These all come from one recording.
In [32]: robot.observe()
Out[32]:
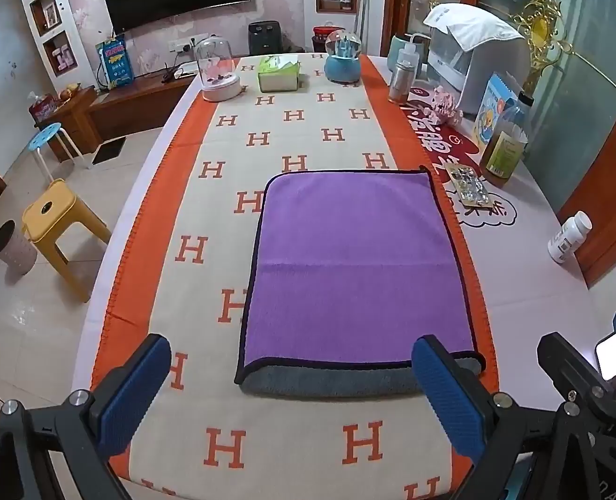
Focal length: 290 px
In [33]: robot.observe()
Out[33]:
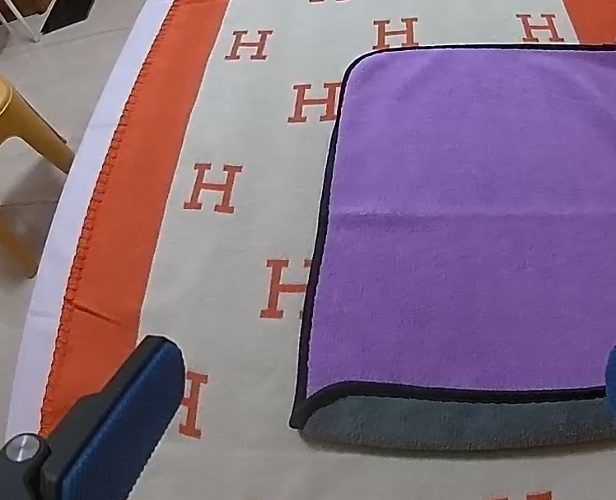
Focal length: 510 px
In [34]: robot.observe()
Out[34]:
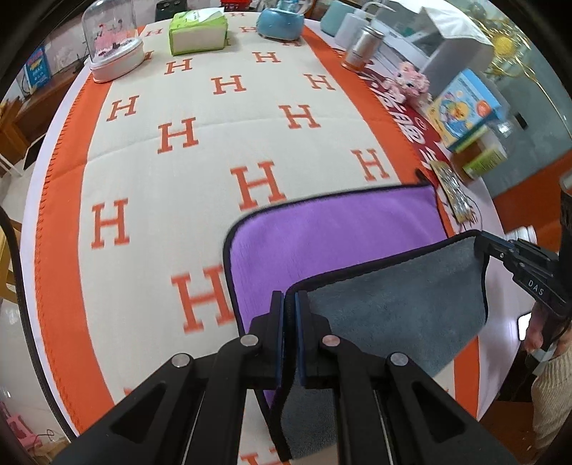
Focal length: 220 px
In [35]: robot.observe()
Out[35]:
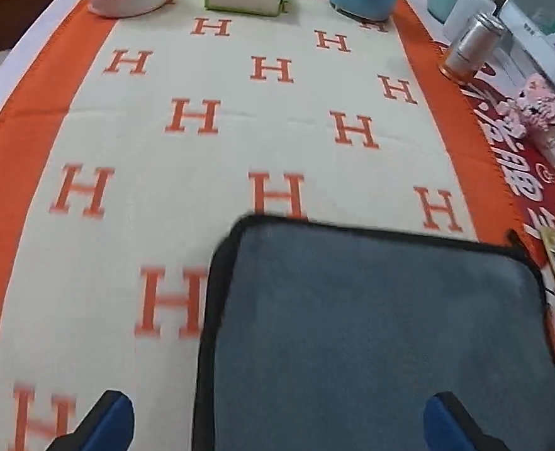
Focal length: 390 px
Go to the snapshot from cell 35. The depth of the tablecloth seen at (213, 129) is 32.3 centimeters.
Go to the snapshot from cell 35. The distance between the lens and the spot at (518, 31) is 51.0 centimeters.
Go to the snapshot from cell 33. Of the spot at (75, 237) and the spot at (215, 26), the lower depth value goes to the spot at (75, 237).
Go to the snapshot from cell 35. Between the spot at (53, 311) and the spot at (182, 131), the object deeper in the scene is the spot at (182, 131).
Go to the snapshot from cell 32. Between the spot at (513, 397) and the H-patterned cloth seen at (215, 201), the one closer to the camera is the spot at (513, 397).
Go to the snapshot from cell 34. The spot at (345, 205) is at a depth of 21.1 centimeters.
